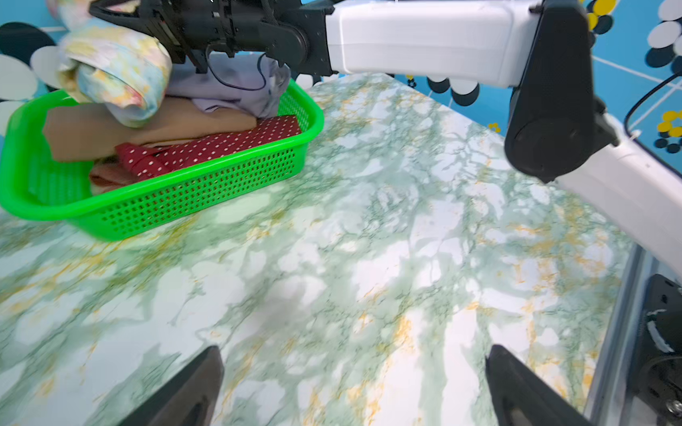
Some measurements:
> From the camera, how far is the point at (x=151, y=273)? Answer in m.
0.346 m.
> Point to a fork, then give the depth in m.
Not in this picture.
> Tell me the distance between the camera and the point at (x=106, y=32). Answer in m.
0.279 m.
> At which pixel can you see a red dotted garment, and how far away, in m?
(x=208, y=148), 0.385 m
